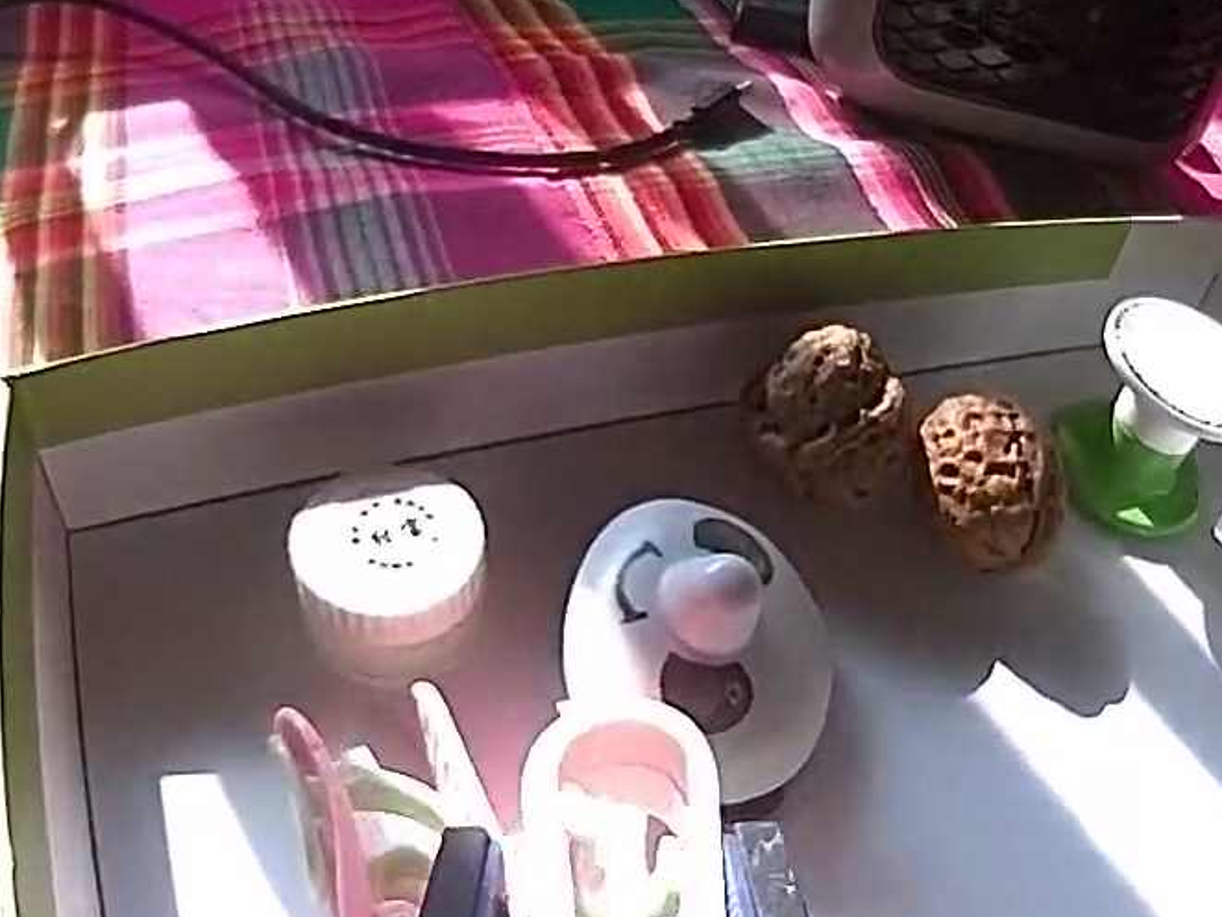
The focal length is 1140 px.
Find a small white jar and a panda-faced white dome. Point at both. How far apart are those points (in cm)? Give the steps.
Small white jar: pixel (391, 557), depth ≈ 15.2 cm
Panda-faced white dome: pixel (696, 636), depth ≈ 14.7 cm
Difference across the image ≈ 4.2 cm
Depth difference = 15.2 - 14.7 = 0.5 cm
Straight-line distance = sqrt(difference across the image^2 + depth difference^2) = sqrt(4.2^2 + 0.5^2) = 4.2 cm
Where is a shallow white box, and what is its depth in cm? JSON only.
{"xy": [39, 646], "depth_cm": 13.7}
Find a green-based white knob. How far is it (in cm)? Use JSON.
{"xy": [1163, 415], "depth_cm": 17.3}
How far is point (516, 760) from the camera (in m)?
0.156
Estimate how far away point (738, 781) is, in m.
0.147
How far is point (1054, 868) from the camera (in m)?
0.154
